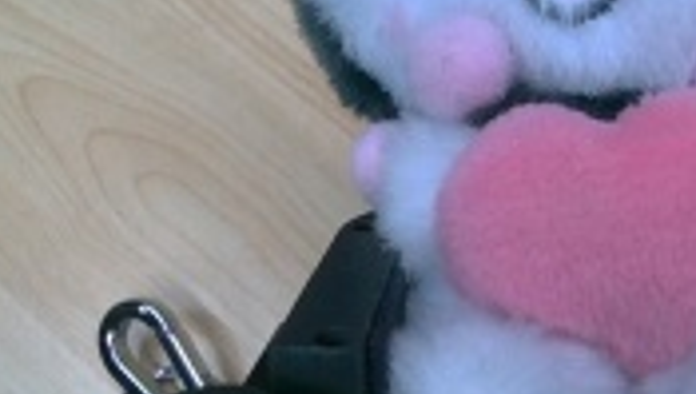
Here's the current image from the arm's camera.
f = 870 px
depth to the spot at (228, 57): 10 in
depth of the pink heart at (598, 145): 3 in
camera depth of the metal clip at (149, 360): 9 in
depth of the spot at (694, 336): 3 in
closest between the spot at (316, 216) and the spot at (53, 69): the spot at (316, 216)
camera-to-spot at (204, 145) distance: 10 in
